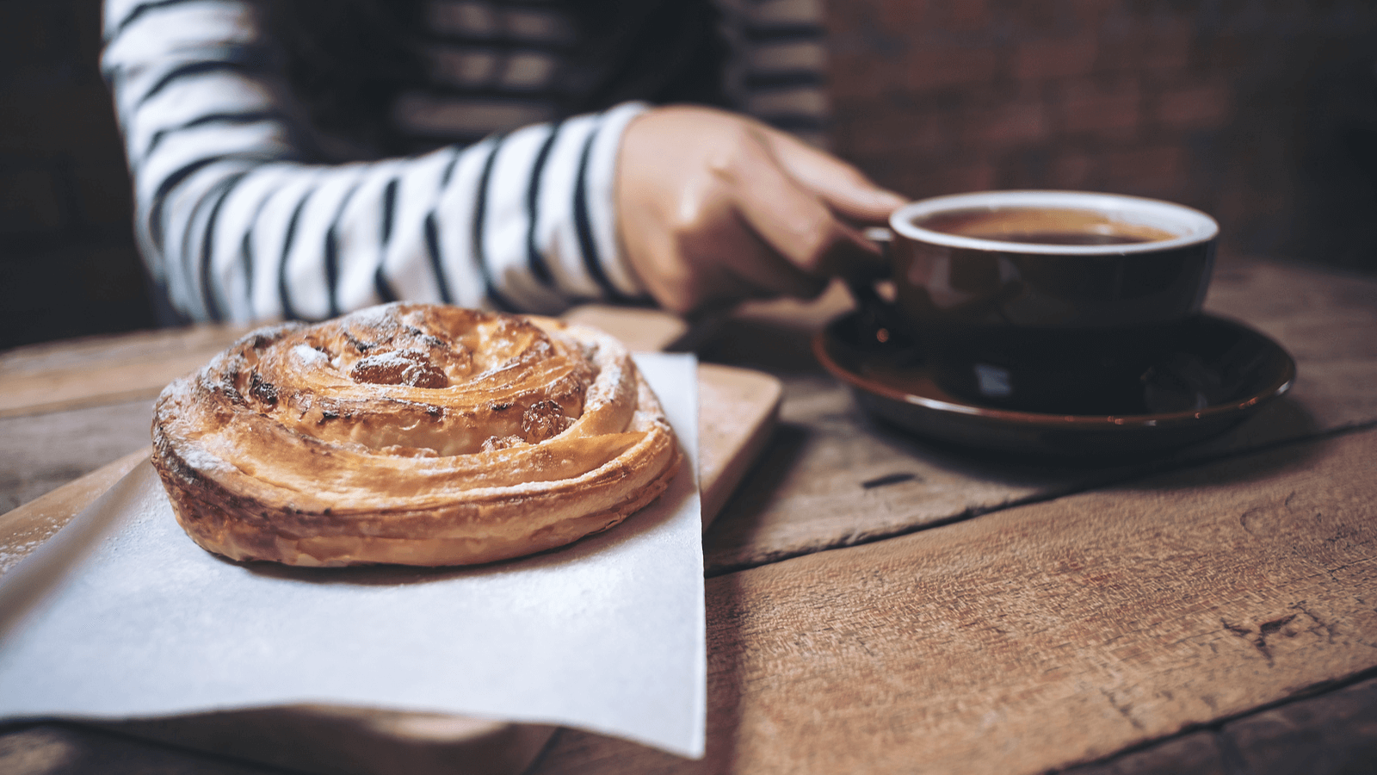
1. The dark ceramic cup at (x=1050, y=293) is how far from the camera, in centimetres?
Looks like 26.2 cm.
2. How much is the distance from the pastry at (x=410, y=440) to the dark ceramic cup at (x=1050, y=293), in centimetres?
The distance is about 17.6 cm.
